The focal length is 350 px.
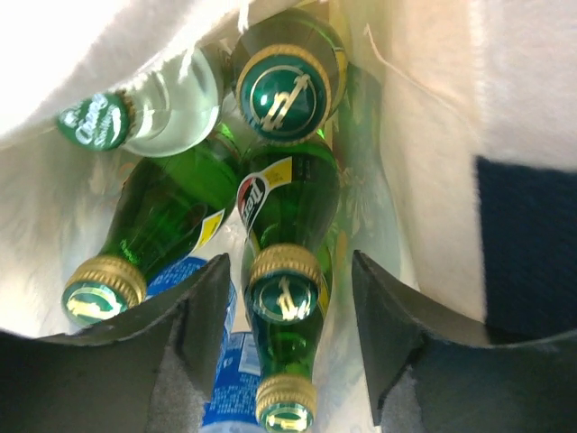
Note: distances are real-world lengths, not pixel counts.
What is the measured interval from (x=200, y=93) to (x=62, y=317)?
124 mm

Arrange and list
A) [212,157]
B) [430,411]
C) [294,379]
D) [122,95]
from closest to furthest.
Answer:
[430,411], [122,95], [294,379], [212,157]

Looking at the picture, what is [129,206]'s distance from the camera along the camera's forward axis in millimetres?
173

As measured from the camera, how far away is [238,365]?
229 millimetres

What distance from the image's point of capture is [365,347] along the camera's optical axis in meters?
0.122

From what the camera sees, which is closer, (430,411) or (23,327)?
(430,411)

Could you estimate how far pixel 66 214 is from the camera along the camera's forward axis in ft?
0.508

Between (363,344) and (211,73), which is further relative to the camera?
(211,73)

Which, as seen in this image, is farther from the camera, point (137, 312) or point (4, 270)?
point (4, 270)

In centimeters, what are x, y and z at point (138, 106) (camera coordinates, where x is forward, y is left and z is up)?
(12.6, 5.6, 4.0)

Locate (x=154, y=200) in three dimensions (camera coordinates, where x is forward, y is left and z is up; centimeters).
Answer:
(17.8, 7.0, 0.9)

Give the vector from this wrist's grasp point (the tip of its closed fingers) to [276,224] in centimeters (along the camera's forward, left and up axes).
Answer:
(1.0, 0.6, 1.6)

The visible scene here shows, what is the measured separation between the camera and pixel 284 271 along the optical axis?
12.9 cm

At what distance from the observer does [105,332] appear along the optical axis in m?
0.071

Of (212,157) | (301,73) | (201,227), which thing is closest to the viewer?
(301,73)

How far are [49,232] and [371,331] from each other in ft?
0.431

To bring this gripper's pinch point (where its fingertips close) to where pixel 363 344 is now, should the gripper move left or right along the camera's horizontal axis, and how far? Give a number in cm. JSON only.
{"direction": "right", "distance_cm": 2.6}

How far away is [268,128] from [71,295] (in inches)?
3.80

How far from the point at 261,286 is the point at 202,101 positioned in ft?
0.305

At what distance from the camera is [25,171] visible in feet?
0.394

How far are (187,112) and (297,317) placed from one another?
0.101m

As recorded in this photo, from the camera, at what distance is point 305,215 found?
0.164 metres

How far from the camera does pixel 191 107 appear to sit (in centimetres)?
16.0

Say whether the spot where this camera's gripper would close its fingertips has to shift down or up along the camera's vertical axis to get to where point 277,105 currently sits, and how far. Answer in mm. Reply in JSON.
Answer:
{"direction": "up", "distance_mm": 50}

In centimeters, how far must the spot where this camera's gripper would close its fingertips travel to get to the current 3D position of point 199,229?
6.8

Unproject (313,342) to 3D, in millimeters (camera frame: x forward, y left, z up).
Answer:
(180, -10, -64)

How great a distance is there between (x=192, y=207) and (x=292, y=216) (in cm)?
6.1
